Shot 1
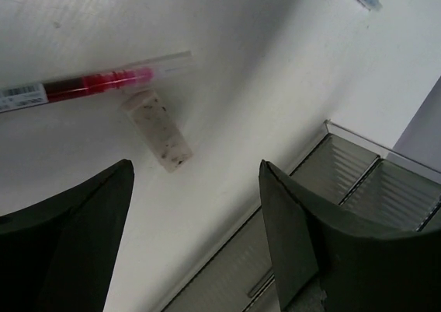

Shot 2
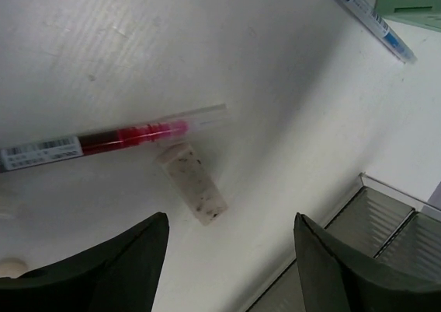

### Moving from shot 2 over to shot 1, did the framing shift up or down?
down

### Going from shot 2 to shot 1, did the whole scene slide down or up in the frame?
up

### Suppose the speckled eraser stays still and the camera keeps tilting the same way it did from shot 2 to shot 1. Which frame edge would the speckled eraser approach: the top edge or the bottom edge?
the top edge

